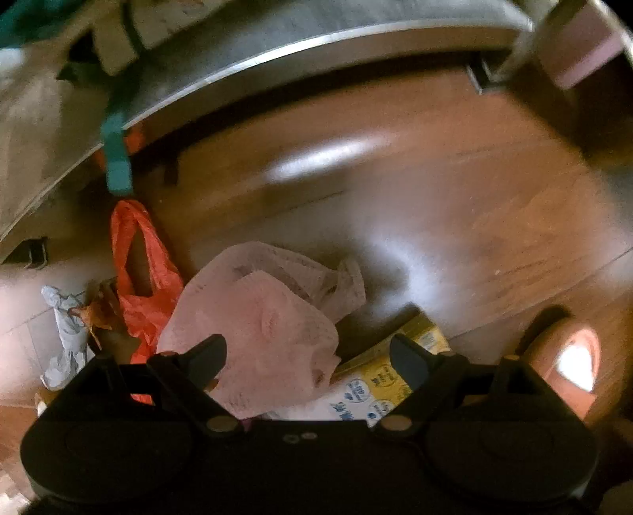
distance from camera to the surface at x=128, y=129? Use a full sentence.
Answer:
From where the picture was taken, the surface at x=128, y=129 is about 12.9 cm away.
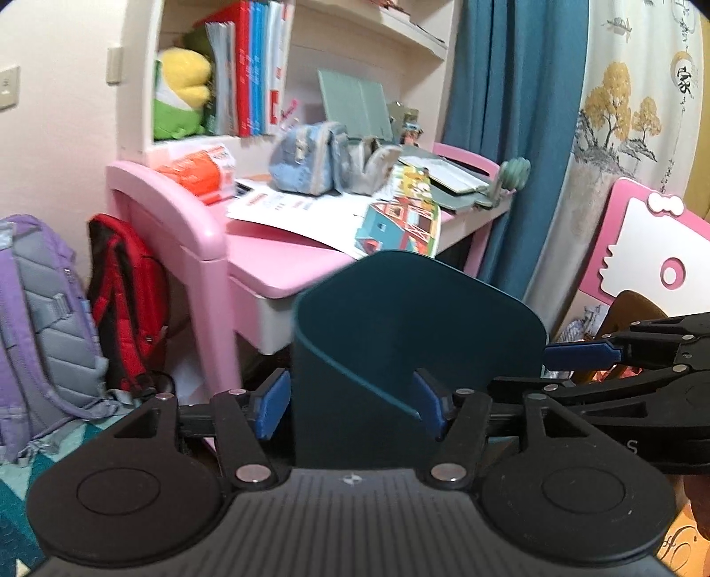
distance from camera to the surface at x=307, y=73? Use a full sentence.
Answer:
From where the picture was taken, the surface at x=307, y=73 is about 77.3 cm away.
